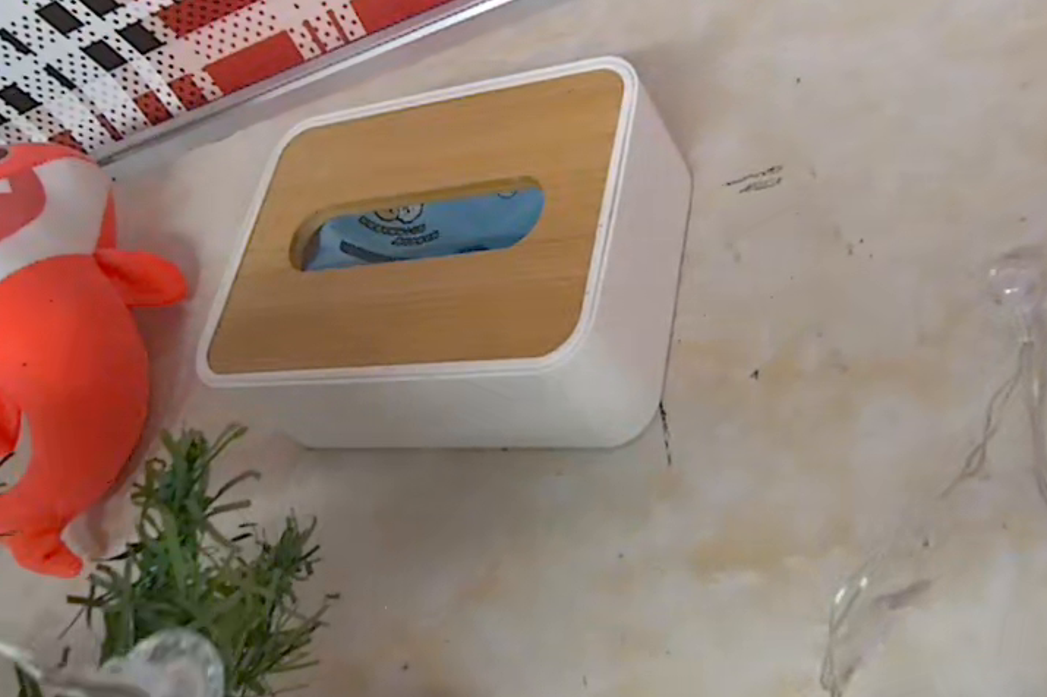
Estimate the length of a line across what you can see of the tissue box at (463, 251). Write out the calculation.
Real size ≈ 18.7 cm
Edges: (234, 253), (679, 251)
Size in pixels = √((679 - 234)² + (253 - 251)²) = 445 px
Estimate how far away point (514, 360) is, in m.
0.323
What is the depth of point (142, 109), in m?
0.668
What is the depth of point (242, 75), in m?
0.637
